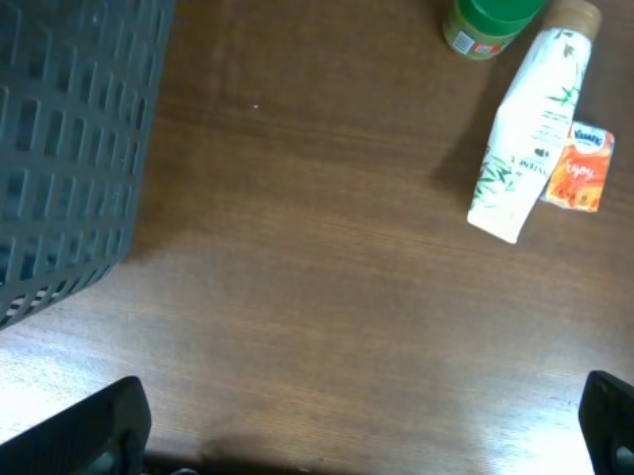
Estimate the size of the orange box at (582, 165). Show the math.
True size ≈ 7.8 cm
Edges: (568, 208), (595, 128)
Size in the image = √((595 - 568)² + (208 - 128)²) = 84 px
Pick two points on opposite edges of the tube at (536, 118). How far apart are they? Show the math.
True size ≈ 6.3 cm
Edges: (500, 106), (568, 129)
Size in the image = √((568 - 500)² + (129 - 106)²) = 72 px
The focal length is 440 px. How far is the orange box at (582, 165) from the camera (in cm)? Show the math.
Distance from the camera = focal length · true size / size in the image = 440 · 7.8 / 84 = 40.9 cm
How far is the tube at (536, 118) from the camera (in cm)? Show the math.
Distance from the camera = focal length · true size / size in the image = 440 · 6.3 / 72 = 38.5 cm
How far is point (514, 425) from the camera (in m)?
0.43
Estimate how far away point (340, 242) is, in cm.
41.9
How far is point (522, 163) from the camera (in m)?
0.39
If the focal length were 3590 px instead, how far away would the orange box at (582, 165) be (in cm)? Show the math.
Distance from the camera = focal length · true size / size in the image = 3590 · 7.8 / 84 = 333.4 cm
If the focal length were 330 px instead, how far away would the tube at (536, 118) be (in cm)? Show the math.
Distance from the camera = focal length · true size / size in the image = 330 · 6.3 / 72 = 28.9 cm
